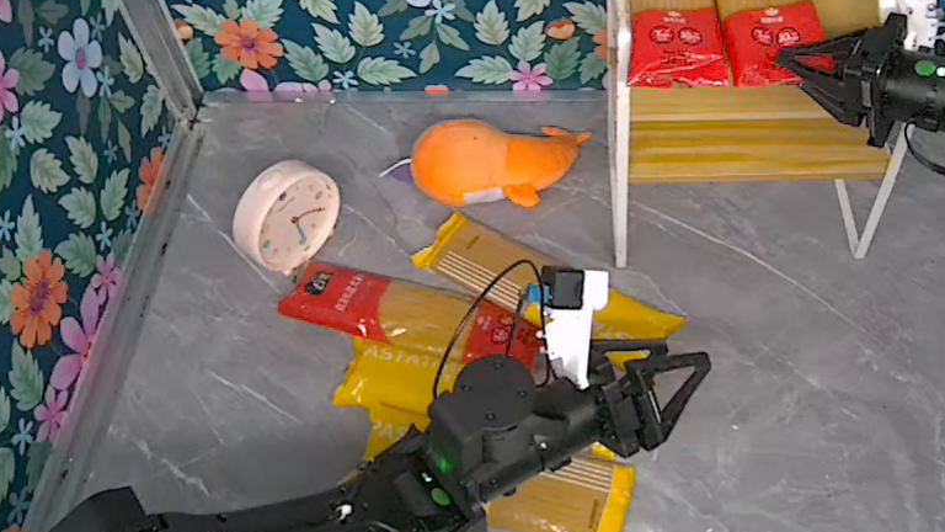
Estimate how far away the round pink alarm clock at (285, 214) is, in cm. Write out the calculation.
Edges: (260, 263), (310, 164)
Physical size ≈ 12.5 cm
Size in the image = √((310 − 260)² + (263 − 164)²) = 111 px
Focal length ≈ 900 px
Distance from the camera = focal length × physical size / size in the image = 900 × 12.5 / 111 = 101.4 cm
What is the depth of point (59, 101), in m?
1.000
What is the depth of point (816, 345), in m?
0.999
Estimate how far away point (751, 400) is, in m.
0.959
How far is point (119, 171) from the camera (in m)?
1.127
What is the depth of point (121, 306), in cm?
108.9
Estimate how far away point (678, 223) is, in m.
1.102
